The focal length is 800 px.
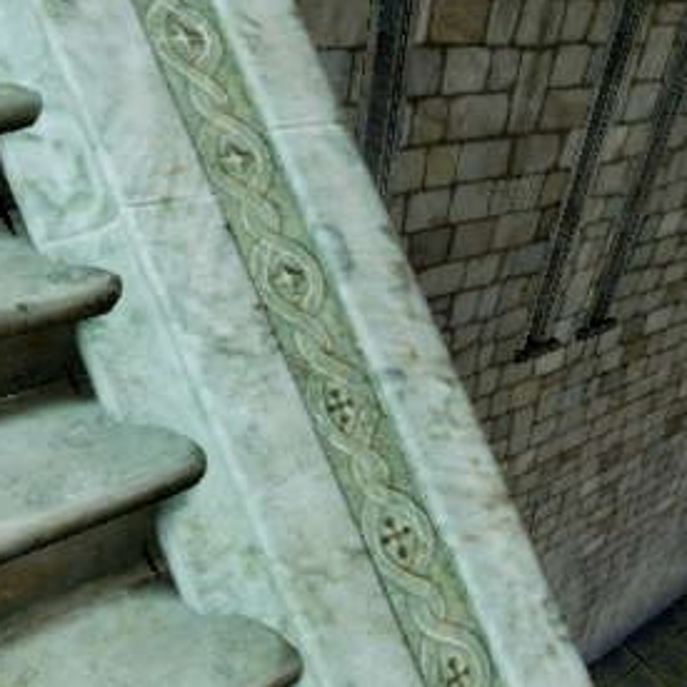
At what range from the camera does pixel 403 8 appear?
196 inches

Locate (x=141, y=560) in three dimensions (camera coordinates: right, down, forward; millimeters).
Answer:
(-379, 426, 1590)

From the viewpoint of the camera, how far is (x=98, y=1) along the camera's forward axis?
1.66 metres

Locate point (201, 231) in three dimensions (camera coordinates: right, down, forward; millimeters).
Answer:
(-251, -201, 1572)

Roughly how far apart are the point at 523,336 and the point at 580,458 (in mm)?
2625

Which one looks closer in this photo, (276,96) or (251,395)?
(251,395)

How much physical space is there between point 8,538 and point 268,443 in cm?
44

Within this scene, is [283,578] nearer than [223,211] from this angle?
Yes

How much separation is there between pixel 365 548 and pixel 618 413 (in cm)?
869

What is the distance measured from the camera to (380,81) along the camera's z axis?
529 cm

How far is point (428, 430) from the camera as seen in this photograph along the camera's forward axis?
63.8 inches

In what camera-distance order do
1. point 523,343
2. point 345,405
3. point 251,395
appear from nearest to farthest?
point 251,395
point 345,405
point 523,343

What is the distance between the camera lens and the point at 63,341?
161 cm

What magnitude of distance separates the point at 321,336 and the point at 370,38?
372cm

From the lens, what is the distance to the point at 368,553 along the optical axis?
148 cm

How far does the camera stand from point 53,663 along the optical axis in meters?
1.40

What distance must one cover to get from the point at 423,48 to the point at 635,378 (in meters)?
5.62

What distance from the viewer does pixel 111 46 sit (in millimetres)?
1634

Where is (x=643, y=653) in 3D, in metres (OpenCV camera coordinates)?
(5.30, 5.48, 13.06)

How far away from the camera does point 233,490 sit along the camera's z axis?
1.49 m

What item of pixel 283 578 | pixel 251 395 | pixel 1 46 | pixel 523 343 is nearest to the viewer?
pixel 283 578

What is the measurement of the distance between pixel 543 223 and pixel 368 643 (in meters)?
5.88

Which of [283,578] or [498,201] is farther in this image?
[498,201]
